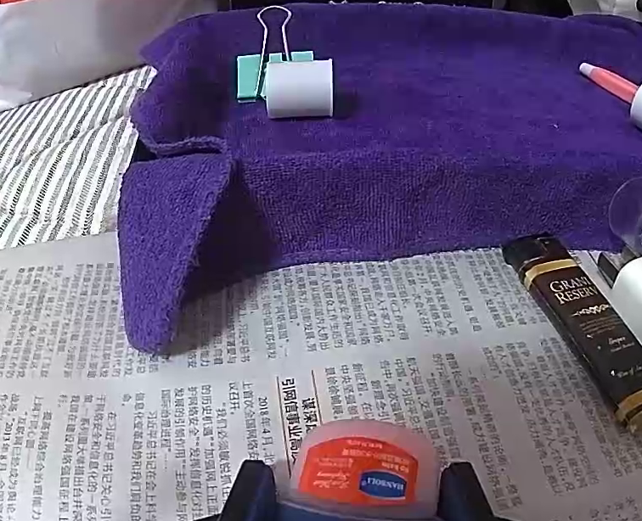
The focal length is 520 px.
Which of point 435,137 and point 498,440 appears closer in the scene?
point 498,440

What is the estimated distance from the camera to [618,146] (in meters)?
0.241

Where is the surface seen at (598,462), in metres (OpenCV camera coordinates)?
(0.075, 0.052, 0.118)

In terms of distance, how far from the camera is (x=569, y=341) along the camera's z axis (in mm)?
146

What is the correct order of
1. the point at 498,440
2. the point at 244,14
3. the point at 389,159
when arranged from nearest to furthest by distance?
the point at 498,440, the point at 389,159, the point at 244,14

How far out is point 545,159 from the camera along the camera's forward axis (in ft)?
0.533

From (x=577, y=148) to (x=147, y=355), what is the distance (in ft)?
0.712

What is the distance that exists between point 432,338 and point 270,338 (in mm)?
49

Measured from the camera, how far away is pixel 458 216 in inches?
6.71

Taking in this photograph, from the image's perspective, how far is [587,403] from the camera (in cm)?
13.3

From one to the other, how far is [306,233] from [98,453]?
0.093 metres

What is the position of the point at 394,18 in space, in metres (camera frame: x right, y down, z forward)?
(0.045, -0.161, 0.314)

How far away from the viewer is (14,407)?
134 mm

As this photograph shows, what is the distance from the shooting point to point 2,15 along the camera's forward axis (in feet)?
0.853

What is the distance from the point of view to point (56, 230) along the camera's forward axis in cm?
20.7

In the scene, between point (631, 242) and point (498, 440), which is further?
point (631, 242)

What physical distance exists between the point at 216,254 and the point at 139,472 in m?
0.070

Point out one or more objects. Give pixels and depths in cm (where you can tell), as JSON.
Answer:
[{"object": "small orange-lidded jar", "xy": [359, 496], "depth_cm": 9.8}, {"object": "purple towel", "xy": [451, 138]}, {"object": "binder clip", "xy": [273, 66], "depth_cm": 23.9}]
